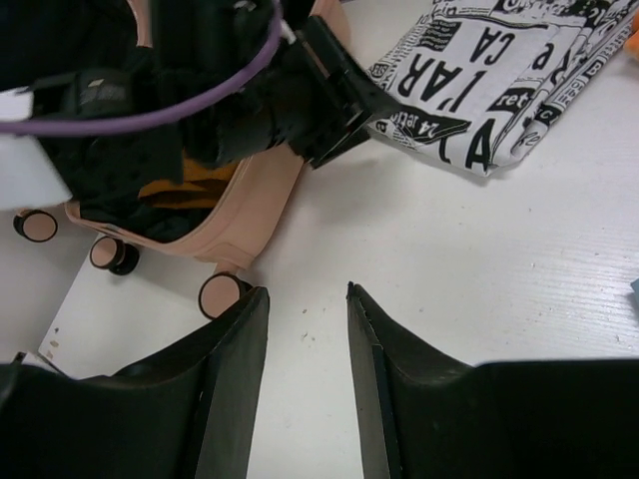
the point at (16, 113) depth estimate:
8.6 in.
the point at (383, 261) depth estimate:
15.8 in.
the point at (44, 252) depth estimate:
28.5 in.
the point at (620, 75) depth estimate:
13.8 in.
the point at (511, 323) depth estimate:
12.5 in.
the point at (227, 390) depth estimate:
3.2 in.
